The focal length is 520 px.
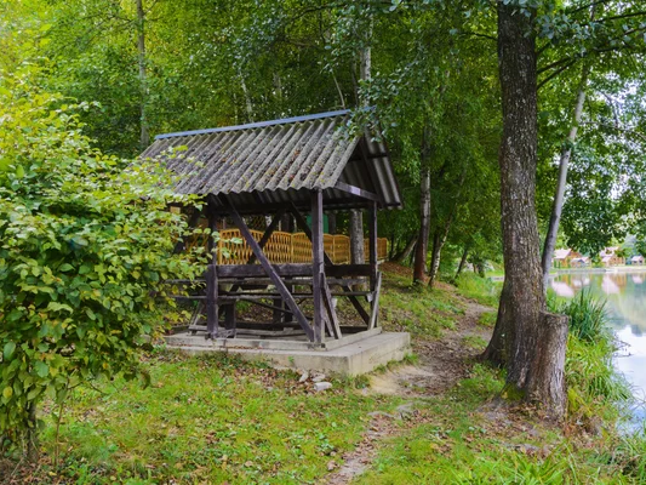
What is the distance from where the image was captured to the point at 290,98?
51.8ft

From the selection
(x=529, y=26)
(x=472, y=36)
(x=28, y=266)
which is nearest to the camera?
(x=28, y=266)

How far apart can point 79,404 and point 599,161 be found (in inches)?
436

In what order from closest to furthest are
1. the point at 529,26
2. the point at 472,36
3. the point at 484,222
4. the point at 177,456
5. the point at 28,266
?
the point at 28,266 < the point at 177,456 < the point at 529,26 < the point at 472,36 < the point at 484,222

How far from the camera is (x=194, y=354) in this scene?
327 inches

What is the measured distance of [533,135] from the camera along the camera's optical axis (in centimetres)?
757

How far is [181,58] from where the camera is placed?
15.1 metres

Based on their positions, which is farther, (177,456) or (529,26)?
(529,26)

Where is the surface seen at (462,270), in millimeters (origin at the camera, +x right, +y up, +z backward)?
(7685, -1570, -28843)

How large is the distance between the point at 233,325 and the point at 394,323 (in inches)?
205

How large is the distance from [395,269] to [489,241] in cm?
421

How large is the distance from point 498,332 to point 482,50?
6110 millimetres

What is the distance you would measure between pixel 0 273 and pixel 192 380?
4.26 metres

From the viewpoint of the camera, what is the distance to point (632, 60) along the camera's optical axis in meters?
9.00

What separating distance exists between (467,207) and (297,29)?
793 centimetres

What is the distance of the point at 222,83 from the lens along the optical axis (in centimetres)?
1353

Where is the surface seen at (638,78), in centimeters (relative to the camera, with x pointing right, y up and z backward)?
(616, 321, -1019)

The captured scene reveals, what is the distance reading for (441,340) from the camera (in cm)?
1281

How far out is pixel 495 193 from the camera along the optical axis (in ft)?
58.4

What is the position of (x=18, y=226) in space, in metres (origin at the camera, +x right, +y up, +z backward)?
(-1.79, 0.10, -3.11)

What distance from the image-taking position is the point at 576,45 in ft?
21.7

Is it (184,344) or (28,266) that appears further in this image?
(184,344)

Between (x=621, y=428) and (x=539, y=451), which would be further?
(x=621, y=428)
